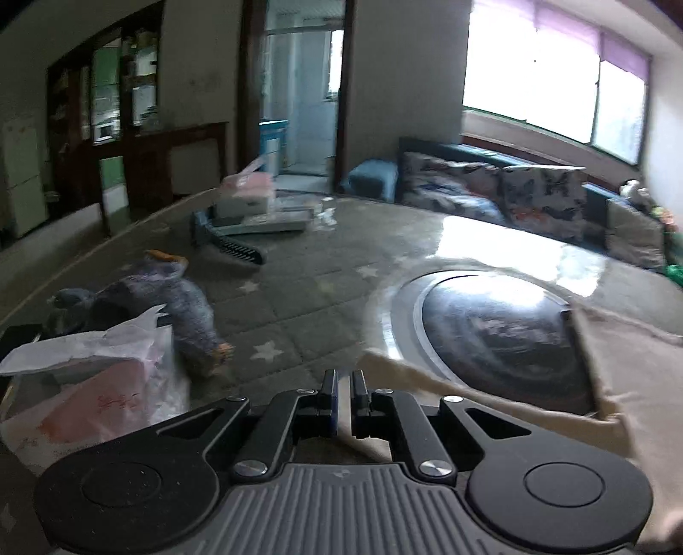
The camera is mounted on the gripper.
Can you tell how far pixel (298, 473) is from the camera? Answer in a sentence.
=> I'd estimate 0.06 m.
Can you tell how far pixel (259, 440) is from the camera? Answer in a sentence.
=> I'd estimate 0.07 m.
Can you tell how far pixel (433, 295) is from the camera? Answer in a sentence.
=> I'd estimate 0.34 m.
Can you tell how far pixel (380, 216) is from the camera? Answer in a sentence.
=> I'd estimate 0.55 m.
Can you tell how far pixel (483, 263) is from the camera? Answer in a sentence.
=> I'd estimate 0.43 m.
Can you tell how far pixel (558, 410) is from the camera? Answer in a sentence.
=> I'd estimate 0.21 m.
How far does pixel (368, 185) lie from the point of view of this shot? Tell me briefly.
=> Depth: 1.34 m.
